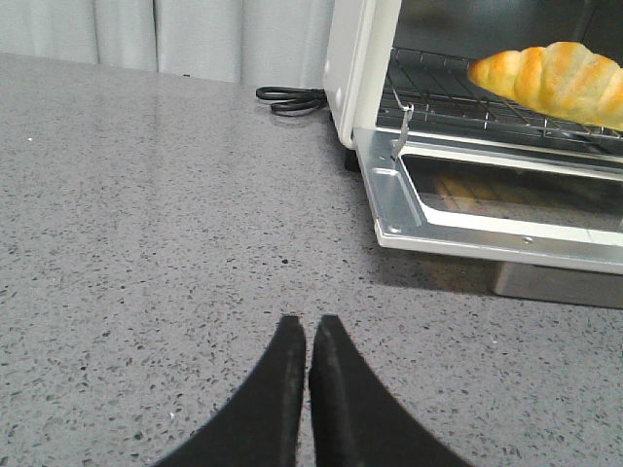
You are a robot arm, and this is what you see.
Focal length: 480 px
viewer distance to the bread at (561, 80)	339 mm
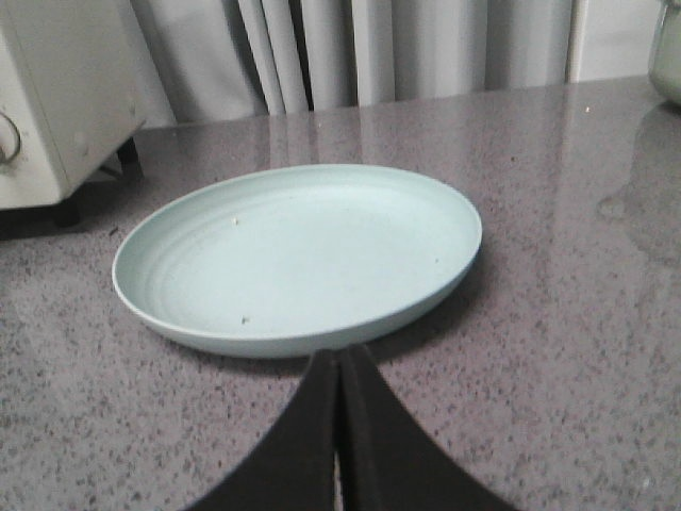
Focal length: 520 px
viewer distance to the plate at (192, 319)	261 mm
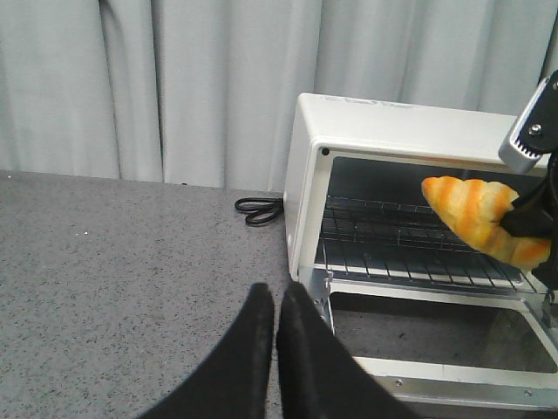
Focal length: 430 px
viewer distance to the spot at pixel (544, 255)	368 mm
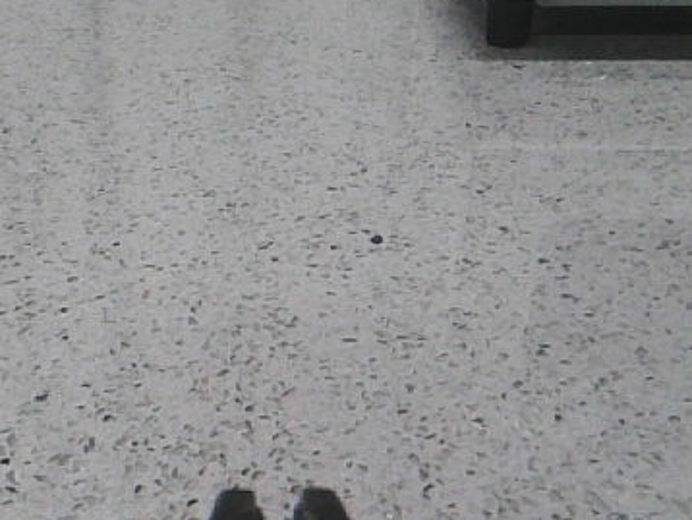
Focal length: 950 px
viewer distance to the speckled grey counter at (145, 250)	257 mm
